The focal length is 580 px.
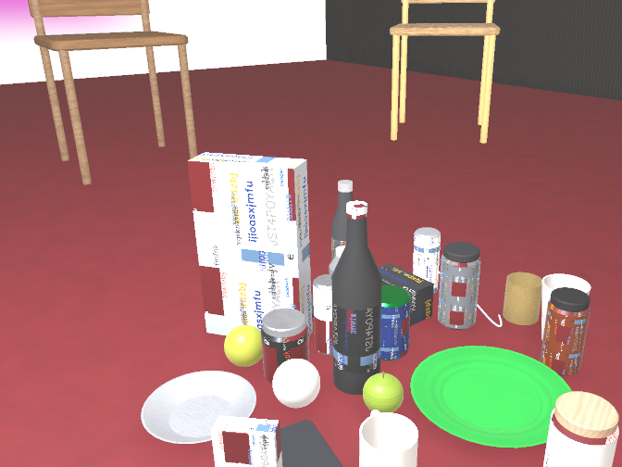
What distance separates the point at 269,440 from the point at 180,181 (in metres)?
1.429

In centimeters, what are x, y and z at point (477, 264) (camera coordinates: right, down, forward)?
(29.5, 5.5, 101.5)

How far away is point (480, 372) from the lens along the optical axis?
3.067 feet

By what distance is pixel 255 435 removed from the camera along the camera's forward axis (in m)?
0.702

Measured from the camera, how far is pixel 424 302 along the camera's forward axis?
3.558 ft

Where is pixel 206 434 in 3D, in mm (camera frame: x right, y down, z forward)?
(-147, 284, 828)

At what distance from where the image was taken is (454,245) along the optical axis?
3.438ft

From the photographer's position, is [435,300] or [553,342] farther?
[435,300]

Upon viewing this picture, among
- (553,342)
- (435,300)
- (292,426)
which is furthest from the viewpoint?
(435,300)

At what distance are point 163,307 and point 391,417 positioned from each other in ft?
2.007

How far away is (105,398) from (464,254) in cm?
63.5

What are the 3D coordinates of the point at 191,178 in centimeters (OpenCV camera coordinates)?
(-19.9, -9.1, 97.4)

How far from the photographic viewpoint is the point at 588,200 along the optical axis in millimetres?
1705

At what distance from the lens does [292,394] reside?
0.841 metres

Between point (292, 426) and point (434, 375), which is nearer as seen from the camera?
point (292, 426)

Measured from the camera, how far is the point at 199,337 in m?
1.073

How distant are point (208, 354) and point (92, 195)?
3.453 feet

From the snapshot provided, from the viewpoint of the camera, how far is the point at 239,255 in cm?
99.8

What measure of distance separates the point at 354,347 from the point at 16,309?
73.4 centimetres

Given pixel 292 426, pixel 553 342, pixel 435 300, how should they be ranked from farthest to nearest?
pixel 435 300, pixel 553 342, pixel 292 426

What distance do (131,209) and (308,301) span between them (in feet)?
2.949

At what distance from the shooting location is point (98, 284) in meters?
1.288
